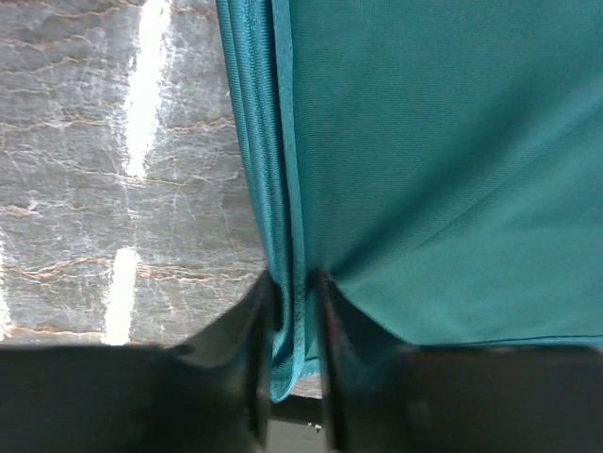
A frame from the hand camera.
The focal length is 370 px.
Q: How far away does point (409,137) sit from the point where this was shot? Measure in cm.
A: Approx. 12.4 cm.
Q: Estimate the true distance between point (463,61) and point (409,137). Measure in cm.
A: Approx. 2.7 cm.
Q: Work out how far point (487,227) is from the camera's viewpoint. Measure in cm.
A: Approx. 14.0 cm.
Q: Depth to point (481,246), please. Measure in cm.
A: Approx. 14.5 cm.
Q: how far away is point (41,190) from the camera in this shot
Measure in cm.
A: Approx. 12.8 cm.
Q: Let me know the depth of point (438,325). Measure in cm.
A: Approx. 16.8 cm.
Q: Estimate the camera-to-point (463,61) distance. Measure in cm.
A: Approx. 11.2 cm.
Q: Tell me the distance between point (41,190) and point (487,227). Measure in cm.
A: Approx. 16.3 cm.
